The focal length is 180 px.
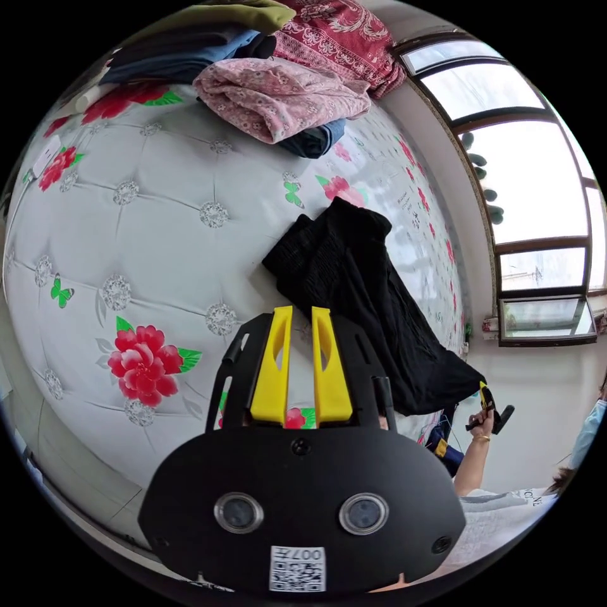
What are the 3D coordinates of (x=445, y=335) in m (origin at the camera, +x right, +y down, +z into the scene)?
(0.748, 0.137, 0.767)

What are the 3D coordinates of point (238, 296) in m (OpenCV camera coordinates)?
(-0.073, -0.014, 0.187)

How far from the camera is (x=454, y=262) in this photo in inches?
44.92

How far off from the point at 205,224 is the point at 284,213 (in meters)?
0.108

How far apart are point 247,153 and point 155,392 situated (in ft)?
1.052

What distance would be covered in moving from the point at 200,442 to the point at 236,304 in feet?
0.513

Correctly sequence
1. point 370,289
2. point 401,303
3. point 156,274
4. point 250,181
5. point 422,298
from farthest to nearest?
point 422,298 > point 401,303 > point 370,289 > point 250,181 > point 156,274

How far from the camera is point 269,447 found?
0.046 metres

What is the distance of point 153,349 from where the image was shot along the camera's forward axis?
132mm

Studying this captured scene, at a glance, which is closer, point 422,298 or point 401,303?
point 401,303

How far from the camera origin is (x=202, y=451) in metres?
0.041

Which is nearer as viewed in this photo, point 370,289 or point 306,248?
point 306,248

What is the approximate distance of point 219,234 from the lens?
0.574 ft

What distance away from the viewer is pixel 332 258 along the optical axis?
213 mm

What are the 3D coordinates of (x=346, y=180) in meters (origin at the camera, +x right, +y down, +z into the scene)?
(0.088, -0.276, 0.317)

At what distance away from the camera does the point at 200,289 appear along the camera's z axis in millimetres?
164

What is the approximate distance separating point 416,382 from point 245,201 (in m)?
0.575

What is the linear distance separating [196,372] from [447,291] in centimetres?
115.5

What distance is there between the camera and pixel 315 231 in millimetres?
210

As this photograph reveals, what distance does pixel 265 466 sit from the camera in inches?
1.58

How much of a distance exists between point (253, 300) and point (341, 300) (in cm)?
11.0

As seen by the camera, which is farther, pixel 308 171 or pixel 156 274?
pixel 308 171

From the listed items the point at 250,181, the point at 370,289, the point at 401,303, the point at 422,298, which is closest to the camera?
the point at 250,181
